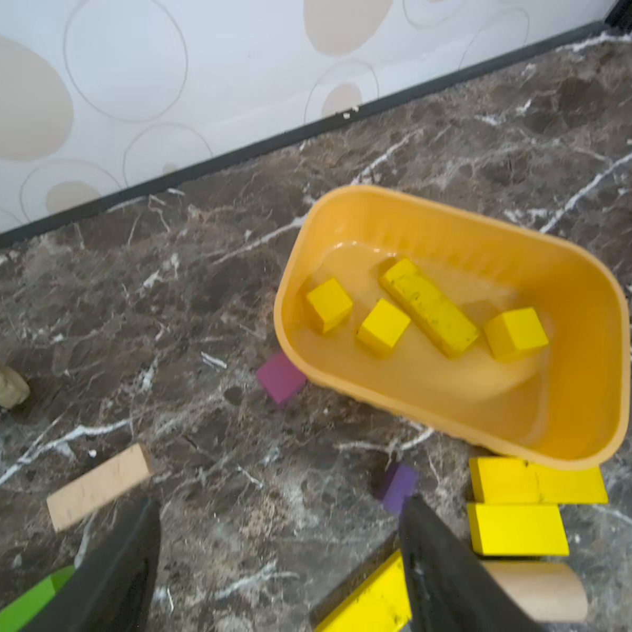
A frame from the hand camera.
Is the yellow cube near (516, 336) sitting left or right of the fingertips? right
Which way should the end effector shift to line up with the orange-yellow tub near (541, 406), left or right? right
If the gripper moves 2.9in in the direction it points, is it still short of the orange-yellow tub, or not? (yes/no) Yes
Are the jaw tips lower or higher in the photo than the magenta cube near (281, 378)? Lower
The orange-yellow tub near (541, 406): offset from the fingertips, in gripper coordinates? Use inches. 8.5 to the right, 4.2 down, 6.5 forward
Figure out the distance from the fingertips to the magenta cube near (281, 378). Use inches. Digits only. 7.3
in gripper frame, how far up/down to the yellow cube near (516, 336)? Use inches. 2.2 down
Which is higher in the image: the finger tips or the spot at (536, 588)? The finger tips
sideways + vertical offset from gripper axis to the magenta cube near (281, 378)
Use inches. 0.1 to the right, 3.2 down
